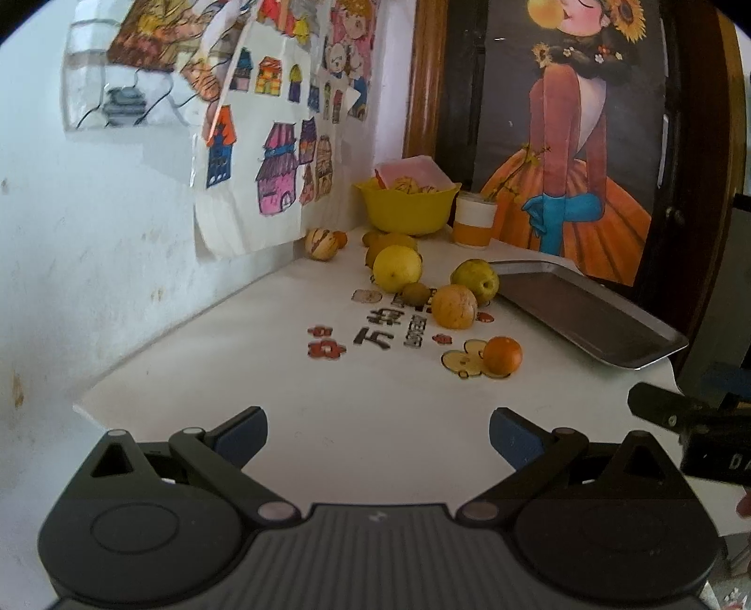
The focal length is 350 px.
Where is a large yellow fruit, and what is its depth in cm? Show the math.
Position in the image: (397, 265)
Edges: (372, 269), (421, 269)
Apparent span = 421 - 372 = 49 px
Physical span ≈ 5.5 cm
Depth = focal length × physical span / apparent span = 350 × 5.5 / 49 = 39.3 cm
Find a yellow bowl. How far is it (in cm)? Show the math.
Position in the image: (392, 210)
Edges: (365, 204), (450, 210)
Apparent span = √((450 - 365)² + (210 - 204)²) = 85 px
Physical span ≈ 16.6 cm
Depth = focal length × physical span / apparent span = 350 × 16.6 / 85 = 68.4 cm
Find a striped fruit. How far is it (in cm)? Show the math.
Position in the image: (322, 244)
Edges: (304, 244), (338, 244)
Apparent span = 338 - 304 = 34 px
Physical span ≈ 4.7 cm
Depth = focal length × physical span / apparent span = 350 × 4.7 / 34 = 48.4 cm
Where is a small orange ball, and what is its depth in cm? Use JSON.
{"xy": [501, 354], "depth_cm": 26.1}
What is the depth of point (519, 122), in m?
0.81
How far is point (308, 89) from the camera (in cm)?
36.6
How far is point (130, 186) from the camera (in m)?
0.19
